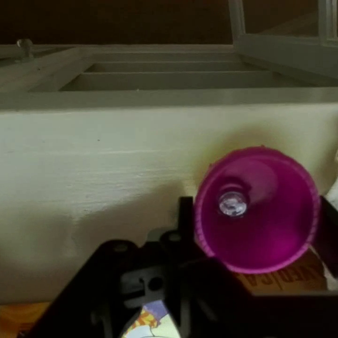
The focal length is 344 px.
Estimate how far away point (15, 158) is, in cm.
21.7
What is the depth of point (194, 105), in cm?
22.0
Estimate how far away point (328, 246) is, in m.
0.14
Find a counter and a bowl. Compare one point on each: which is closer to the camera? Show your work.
Counter: at (27, 160), depth ≈ 21.9 cm
Bowl: at (277, 225), depth ≈ 16.6 cm
Depths: 16.6 < 21.9
Closer to the camera: bowl
